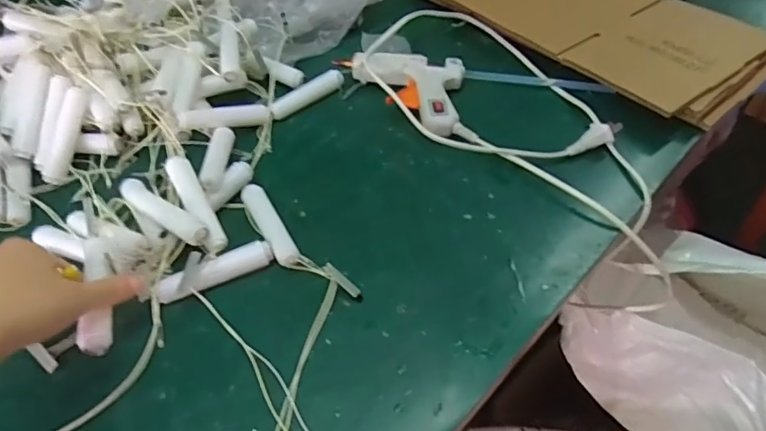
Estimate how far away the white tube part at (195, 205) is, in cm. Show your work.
Edge pixels: (171, 156), (219, 251)
Physical span ≈ 8.6 cm
Span in pixels = √((219 − 171)² + (251 − 156)²) = 106 px
Focal length ≈ 540 px
Depth = focal length × physical span ÷ span in pixels = 540 × 8.6 ÷ 106 = 43.8 cm
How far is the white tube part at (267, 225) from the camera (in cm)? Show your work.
Edge pixels: (246, 185), (293, 264)
Physical span ≈ 7.6 cm
Span in pixels = √((293 − 246)² + (264 − 185)²) = 92 px
Depth = focal length × physical span ÷ span in pixels = 540 × 7.6 ÷ 92 = 44.6 cm
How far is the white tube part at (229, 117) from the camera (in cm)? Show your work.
Edge pixels: (178, 121), (270, 114)
Physical span ≈ 8.9 cm
Span in pixels = √((270 − 178)² + (121 − 114)²) = 92 px
Depth = focal length × physical span ÷ span in pixels = 540 × 8.9 ÷ 92 = 52.2 cm
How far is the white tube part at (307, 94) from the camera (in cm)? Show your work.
Edge pixels: (271, 113), (342, 74)
Physical span ≈ 8.4 cm
Span in pixels = √((342 − 271)² + (113 − 74)²) = 81 px
Depth = focal length × physical span ÷ span in pixels = 540 × 8.4 ÷ 81 = 56.0 cm
